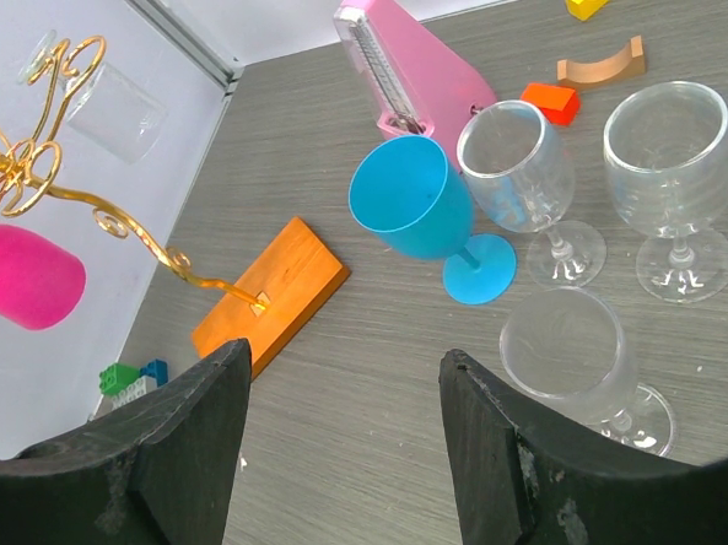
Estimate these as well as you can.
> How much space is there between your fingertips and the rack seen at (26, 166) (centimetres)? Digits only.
38.5
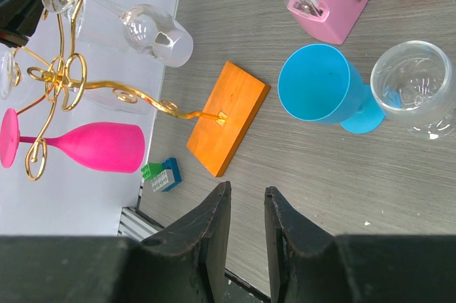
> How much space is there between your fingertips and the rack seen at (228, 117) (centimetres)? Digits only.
43.1
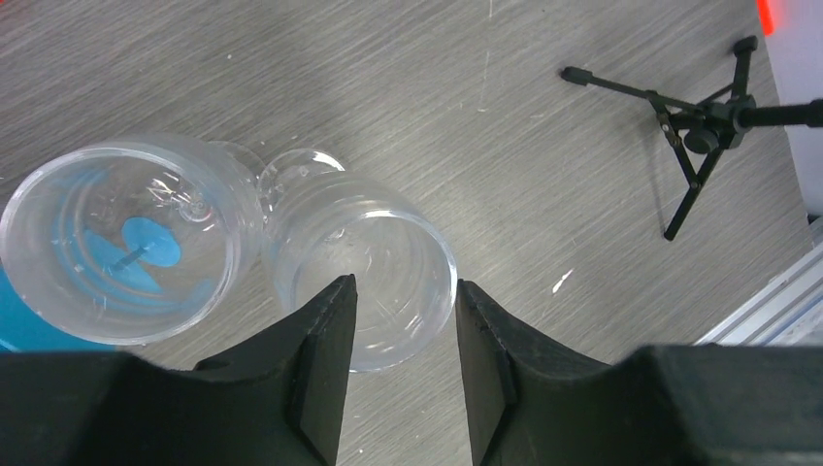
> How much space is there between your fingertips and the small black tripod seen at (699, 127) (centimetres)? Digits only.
29.4
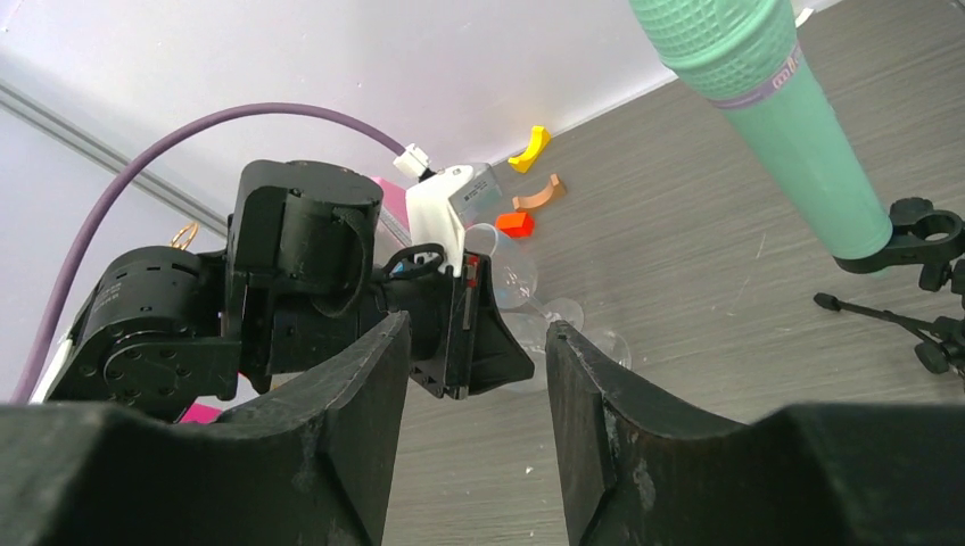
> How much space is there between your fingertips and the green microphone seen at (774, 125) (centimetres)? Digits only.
14.9
